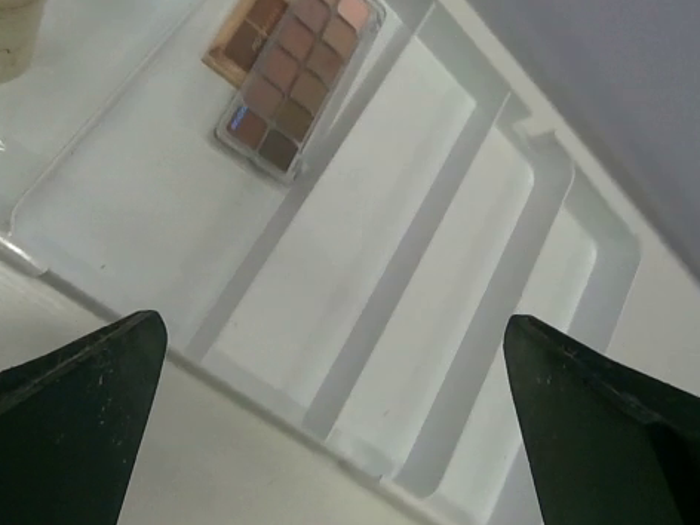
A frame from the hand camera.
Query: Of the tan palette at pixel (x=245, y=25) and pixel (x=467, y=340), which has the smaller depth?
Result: The tan palette at pixel (x=245, y=25)
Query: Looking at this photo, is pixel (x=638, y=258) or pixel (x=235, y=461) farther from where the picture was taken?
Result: Pixel (x=638, y=258)
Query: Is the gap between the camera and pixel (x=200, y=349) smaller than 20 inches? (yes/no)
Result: Yes
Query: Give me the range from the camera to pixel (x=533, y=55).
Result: 18.8 inches
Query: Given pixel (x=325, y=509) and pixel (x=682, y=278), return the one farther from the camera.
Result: Pixel (x=682, y=278)
